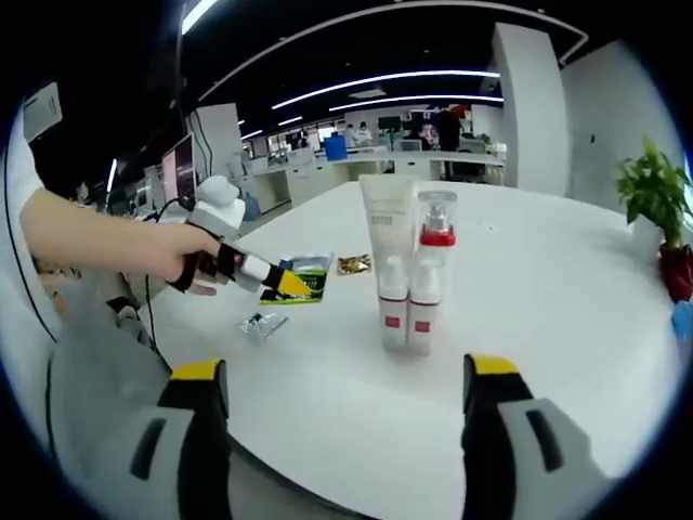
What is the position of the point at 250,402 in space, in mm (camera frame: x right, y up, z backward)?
(-105, -160, -200)

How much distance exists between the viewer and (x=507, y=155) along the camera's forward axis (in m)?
2.063

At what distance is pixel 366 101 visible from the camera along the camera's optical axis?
4.767m

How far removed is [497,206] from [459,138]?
11.157 feet

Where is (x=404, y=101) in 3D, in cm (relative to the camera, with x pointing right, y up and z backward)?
(148.6, 392.5, -455.0)

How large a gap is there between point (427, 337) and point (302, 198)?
301.8 centimetres

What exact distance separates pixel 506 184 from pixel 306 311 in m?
2.948

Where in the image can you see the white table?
(541,314)

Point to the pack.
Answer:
(306, 280)

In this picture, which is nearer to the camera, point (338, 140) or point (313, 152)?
point (338, 140)

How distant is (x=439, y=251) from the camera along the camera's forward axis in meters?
0.210

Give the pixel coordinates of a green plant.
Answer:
(653,190)

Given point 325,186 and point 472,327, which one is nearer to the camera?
point 472,327

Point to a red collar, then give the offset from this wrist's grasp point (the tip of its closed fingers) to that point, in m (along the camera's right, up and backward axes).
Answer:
(437, 236), offset (0.079, 0.077, -0.081)

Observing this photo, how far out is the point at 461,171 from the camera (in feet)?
8.496

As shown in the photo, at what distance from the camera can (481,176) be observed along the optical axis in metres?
2.428

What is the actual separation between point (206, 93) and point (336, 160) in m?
3.025

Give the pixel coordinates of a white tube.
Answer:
(387,258)

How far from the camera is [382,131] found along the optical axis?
4.764 metres

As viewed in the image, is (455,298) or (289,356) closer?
(289,356)

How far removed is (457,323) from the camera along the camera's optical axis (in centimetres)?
26.2

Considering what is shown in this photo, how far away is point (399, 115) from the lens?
15.619 ft
